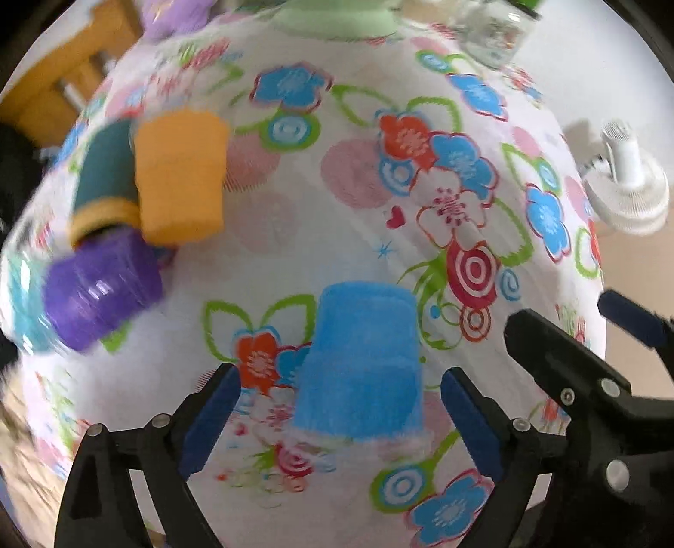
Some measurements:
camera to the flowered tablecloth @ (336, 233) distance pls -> 186 millimetres
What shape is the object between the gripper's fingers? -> It is roughly cylindrical, tapering towards one end.
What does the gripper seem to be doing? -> Reaching for a blue cup
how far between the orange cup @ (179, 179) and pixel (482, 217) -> 231 millimetres
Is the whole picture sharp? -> No, parts of it are blurry
